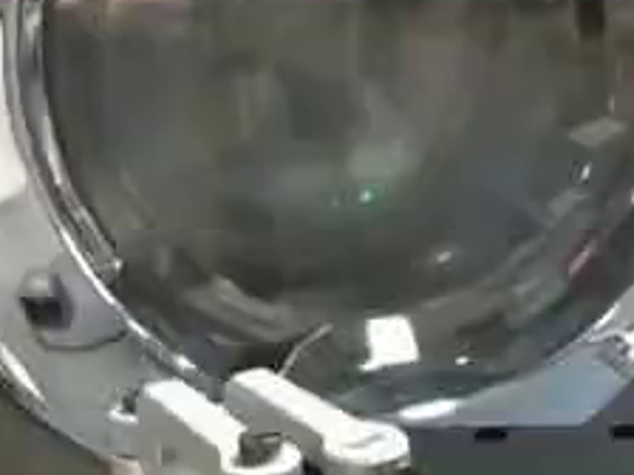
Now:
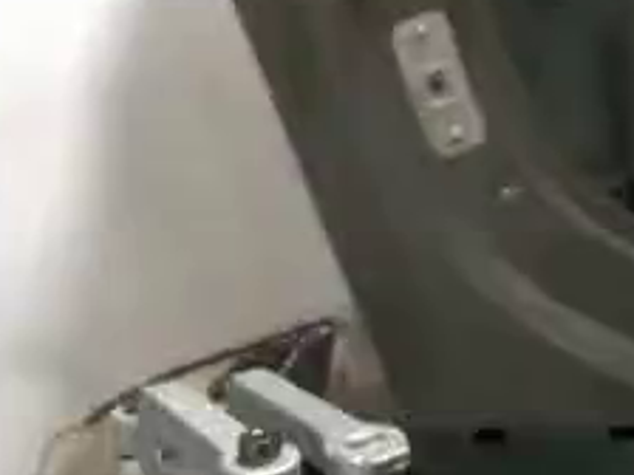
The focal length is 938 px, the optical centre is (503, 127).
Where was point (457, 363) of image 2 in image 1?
out of view
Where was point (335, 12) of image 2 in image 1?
out of view
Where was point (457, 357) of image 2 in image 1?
out of view
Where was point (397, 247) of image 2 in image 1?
out of view
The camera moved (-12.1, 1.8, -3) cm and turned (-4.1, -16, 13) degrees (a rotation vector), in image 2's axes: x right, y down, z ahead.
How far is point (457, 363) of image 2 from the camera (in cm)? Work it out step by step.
In image 1: out of view, so can't triangulate
Depth by eye ≈ 59.8 cm
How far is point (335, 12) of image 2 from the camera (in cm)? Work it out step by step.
In image 1: out of view, so can't triangulate
Depth by eye ≈ 55.5 cm
